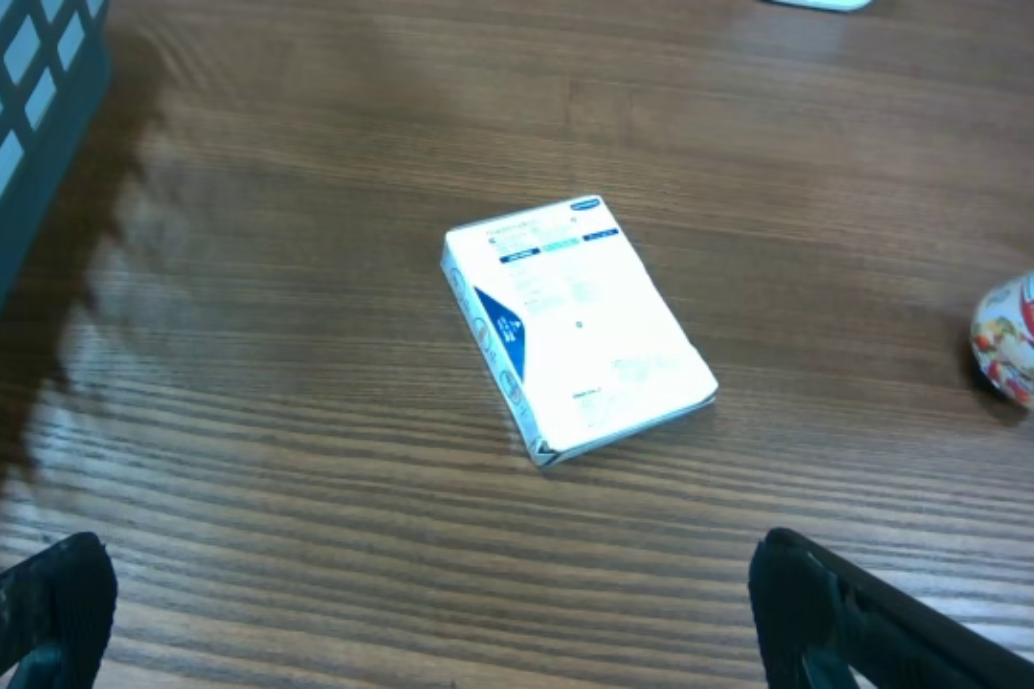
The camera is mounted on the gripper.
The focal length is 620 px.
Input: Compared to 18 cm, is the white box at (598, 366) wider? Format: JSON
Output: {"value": false}
